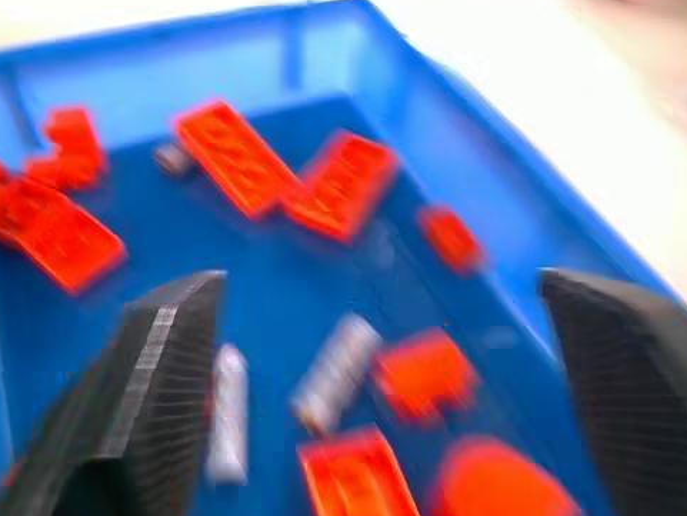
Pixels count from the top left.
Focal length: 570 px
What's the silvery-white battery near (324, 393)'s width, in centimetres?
I'd estimate 1.9 centimetres.

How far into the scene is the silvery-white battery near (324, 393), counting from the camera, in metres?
That's 0.193 metres.

